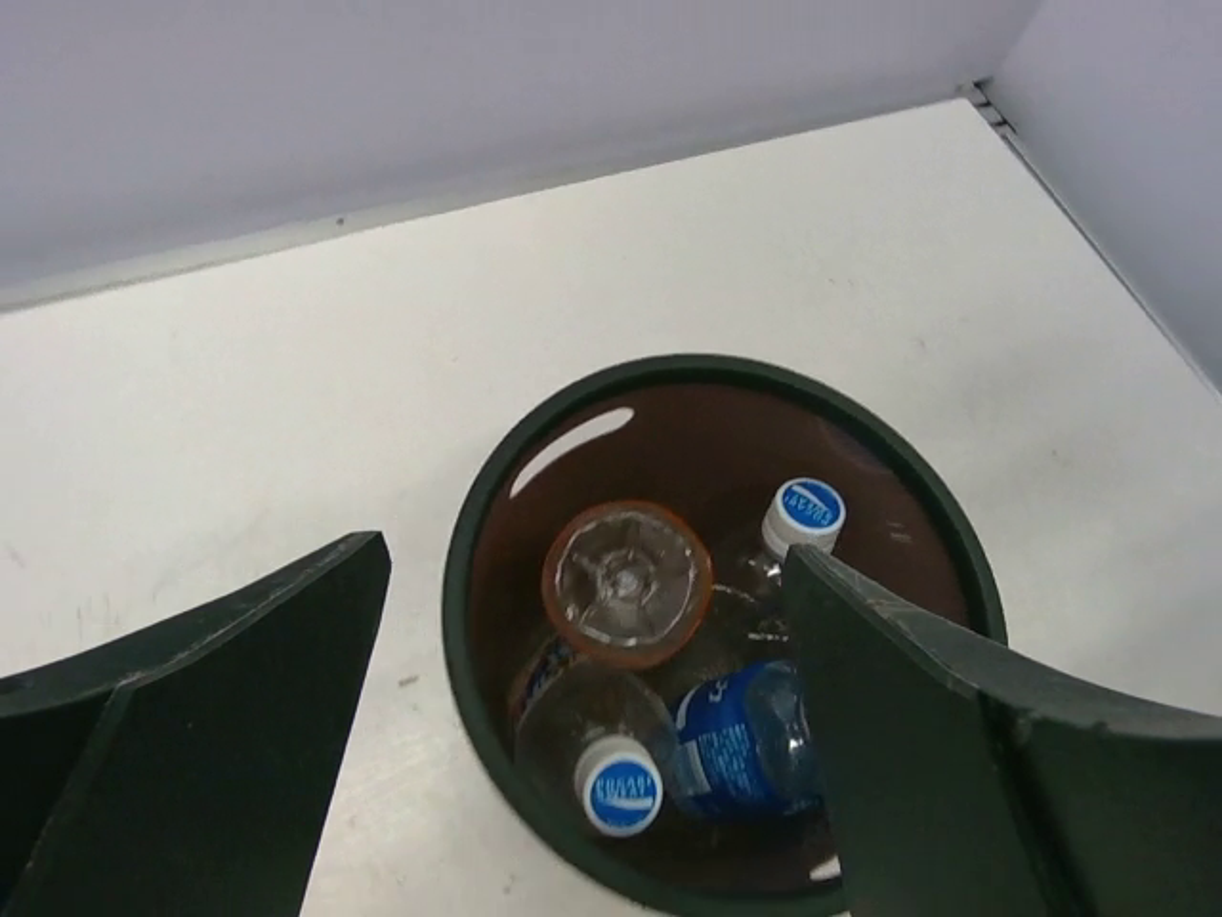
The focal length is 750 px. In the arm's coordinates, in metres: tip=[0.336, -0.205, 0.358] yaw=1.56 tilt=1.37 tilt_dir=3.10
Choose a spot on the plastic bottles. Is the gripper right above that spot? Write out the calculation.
Plastic bottles: pixel (745, 736)
Spot straight below the gripper: (521, 754)
Gap right in the image ≈ 0.087 m
Gap up in the image ≈ -0.009 m, ignoring height (the point only appears above the landing spot because of the viewpoint)
Image right, in the arm's axes = (cos(yaw), sin(yaw)) = (cos(1.56), sin(1.56)) = (0.011, 1.000)
Image up, in the arm's axes = (-sin(yaw), cos(yaw)) = (-1.000, 0.011)
Move = gap right × image right + gap up × image up = 0.087 × (0.011, 1.000) + (-0.009) × (-1.000, 0.011) = (0.010, 0.087) m
Target = tip + move = (0.336, -0.205) + (0.010, 0.087) = (0.346, -0.118) m
Length of the move = √(0.010² + 0.087²) = 0.088 m
Lined up (within 0.02 m)? 0.088 ≥ 0.02, so no
